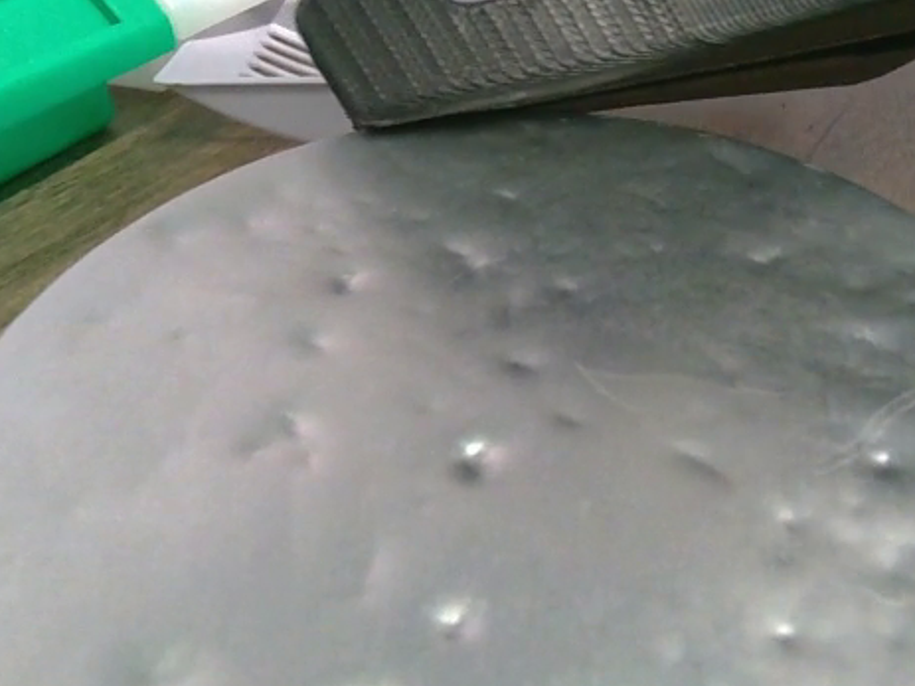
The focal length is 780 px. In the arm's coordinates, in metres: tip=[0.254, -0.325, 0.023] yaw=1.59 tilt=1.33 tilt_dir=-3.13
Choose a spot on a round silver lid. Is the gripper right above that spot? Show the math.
Round silver lid: at (552, 467)
Where the gripper would land: (522, 629)
Error right in the picture ≈ 0.001 m
Error up in the picture ≈ -0.014 m (measured in the arm's xy plane; from this camera angle, the point appears above the landing spot)
Picture right, in the arm's axes = (cos(yaw), sin(yaw)) = (cos(1.59), sin(1.59)) = (-0.019, 1.000)
Picture up, in the arm's axes = (-sin(yaw), cos(yaw)) = (-1.000, -0.019)
Move = error right × picture right + error up × picture up = 0.001 × (-0.019, 1.000) + (-0.014) × (-1.000, -0.019) = (0.014, 0.001) m
Goal = tip + move = (0.254, -0.325) + (0.014, 0.001) = (0.268, -0.324) m
Distance to move = √(0.014² + 0.001²) = 0.014 m
Lined up (within 0.02 m)? 0.014 < 0.02, so yes
